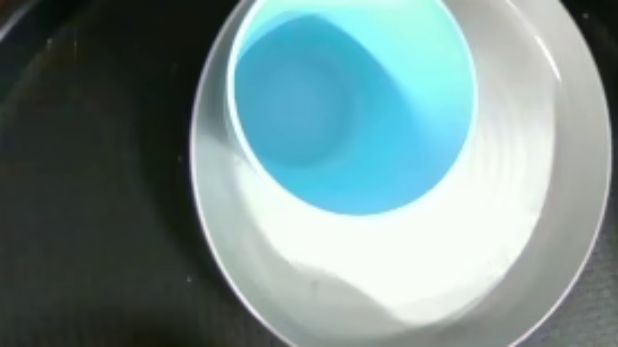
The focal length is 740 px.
sensor-to-point x=55, y=181 distance (millimeters): 282
greater camera distance (point x=276, y=52, point x=616, y=89): point x=616, y=89
point x=501, y=127 depth (from camera) (millimeters): 328
foreground pick, point x=585, y=294 vs point x=240, y=91: point x=240, y=91
point x=195, y=318 depth from viewpoint (millimeters): 295
